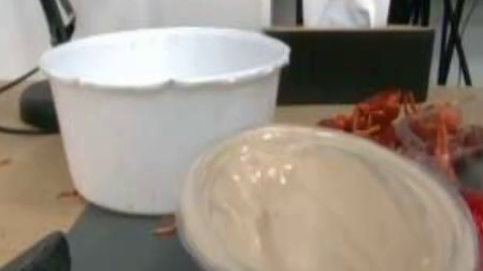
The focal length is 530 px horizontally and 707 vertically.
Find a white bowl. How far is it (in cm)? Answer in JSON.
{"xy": [144, 97], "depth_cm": 38.6}
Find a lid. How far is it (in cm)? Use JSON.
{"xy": [338, 231], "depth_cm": 29.9}
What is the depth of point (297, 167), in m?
0.354
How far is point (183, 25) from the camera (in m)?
0.776
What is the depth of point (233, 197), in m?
0.327
